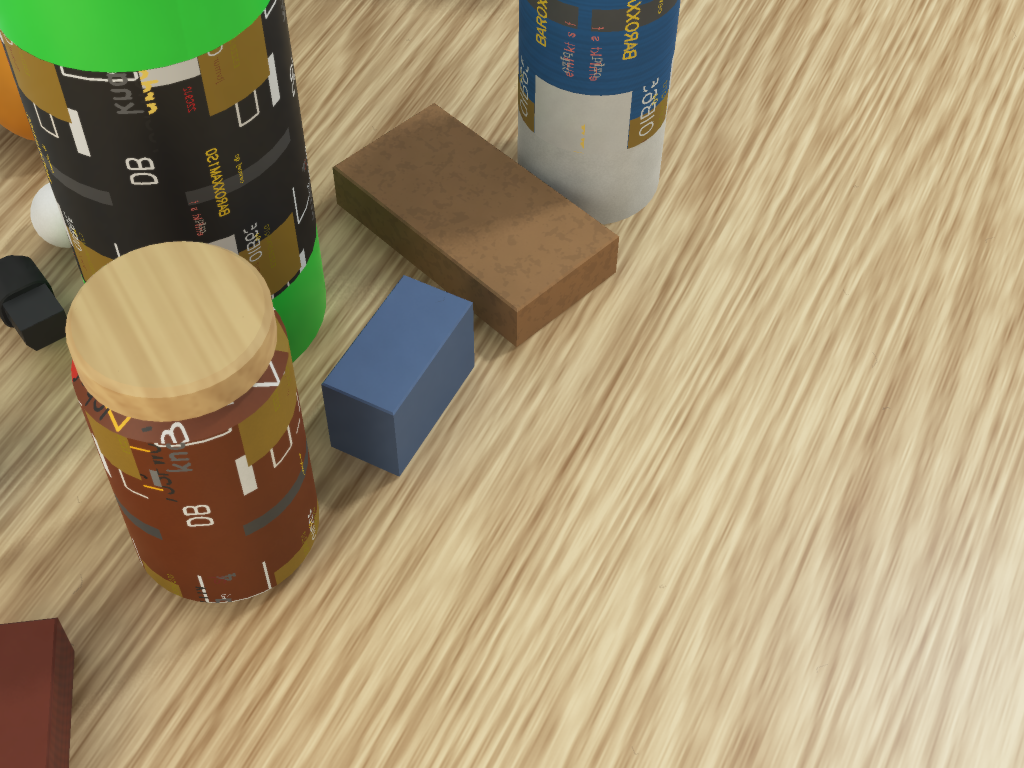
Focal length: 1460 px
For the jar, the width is 6.1 cm.
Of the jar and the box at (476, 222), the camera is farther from the box.
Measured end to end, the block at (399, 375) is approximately 6.9 cm.
